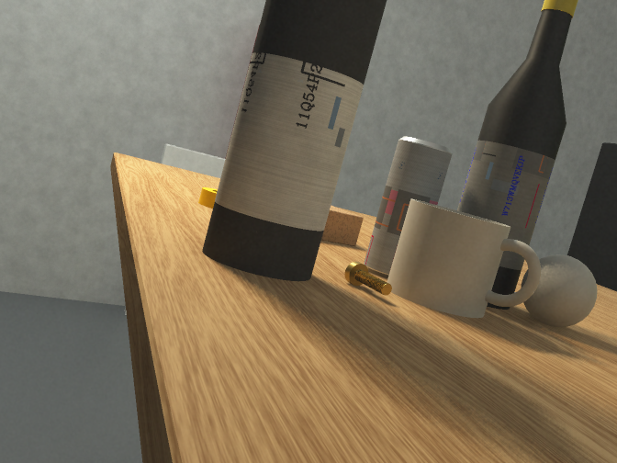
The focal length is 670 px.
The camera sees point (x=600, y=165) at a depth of two hundred two centimetres.
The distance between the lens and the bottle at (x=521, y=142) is sixty-one centimetres.
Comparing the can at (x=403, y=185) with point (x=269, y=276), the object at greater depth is the can at (x=403, y=185).
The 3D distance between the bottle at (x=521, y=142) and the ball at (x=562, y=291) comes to fourteen centimetres.
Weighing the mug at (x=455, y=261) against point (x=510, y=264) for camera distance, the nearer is the mug at (x=455, y=261).
